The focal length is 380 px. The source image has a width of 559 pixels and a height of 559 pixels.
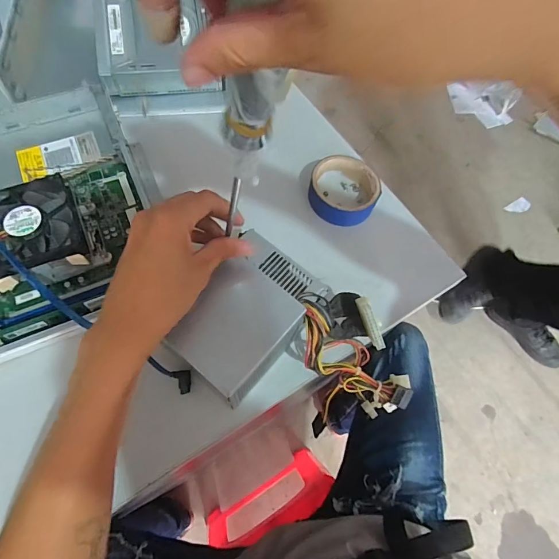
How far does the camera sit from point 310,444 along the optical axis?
1.093 meters

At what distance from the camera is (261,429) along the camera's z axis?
3.502 ft

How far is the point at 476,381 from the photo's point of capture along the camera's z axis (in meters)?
1.195

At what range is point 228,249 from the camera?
323 mm

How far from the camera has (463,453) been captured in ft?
3.611

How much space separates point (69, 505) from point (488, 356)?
4.182 ft

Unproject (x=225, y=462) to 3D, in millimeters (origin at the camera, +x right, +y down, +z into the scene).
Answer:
(-147, 503, 1029)

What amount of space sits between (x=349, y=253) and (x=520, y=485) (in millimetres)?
1046

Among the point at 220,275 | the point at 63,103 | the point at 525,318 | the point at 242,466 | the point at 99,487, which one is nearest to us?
the point at 99,487

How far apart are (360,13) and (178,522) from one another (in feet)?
3.291

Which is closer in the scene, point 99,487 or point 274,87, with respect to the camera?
point 274,87

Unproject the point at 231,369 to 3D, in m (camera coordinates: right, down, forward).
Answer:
(-0.040, 0.076, 0.317)

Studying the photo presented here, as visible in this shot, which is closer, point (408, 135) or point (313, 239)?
point (313, 239)

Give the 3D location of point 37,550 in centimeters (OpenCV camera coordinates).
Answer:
(-15.3, 17.2, 23.8)

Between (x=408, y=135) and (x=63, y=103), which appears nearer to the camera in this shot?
(x=63, y=103)

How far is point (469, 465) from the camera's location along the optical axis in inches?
42.66

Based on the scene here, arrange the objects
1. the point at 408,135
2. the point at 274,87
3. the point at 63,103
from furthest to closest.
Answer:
1. the point at 408,135
2. the point at 63,103
3. the point at 274,87

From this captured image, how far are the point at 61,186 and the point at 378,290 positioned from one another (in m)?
0.369

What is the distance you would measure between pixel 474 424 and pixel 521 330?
340mm

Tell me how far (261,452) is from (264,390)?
762 mm

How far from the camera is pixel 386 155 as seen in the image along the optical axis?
156.7 cm

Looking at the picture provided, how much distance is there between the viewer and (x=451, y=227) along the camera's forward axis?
1.463 metres

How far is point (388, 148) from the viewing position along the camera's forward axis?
5.092 ft
